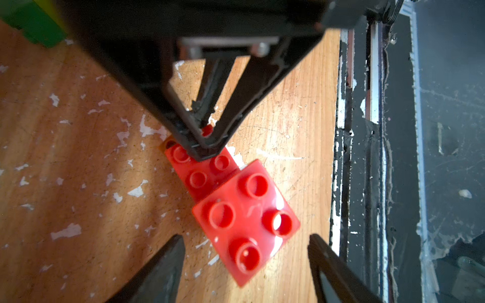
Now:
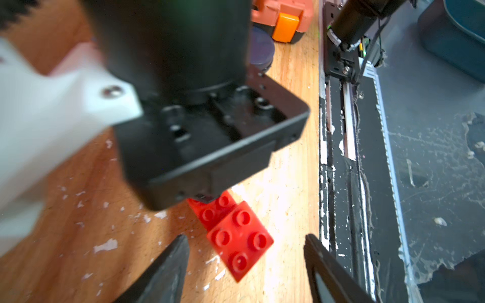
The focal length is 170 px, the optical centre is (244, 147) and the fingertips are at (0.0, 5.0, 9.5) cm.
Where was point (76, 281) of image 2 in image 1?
[32, 274]
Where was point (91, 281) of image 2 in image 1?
[51, 273]
